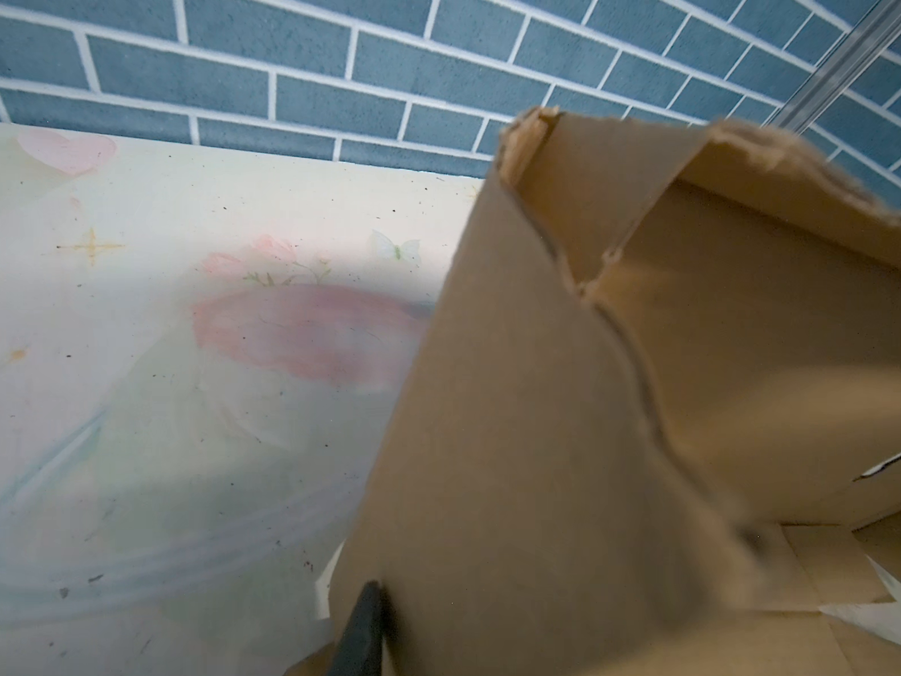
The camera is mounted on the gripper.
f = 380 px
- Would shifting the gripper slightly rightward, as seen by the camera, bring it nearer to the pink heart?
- No
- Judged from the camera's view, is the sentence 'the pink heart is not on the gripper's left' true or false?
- False
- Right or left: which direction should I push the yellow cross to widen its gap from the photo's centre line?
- Left
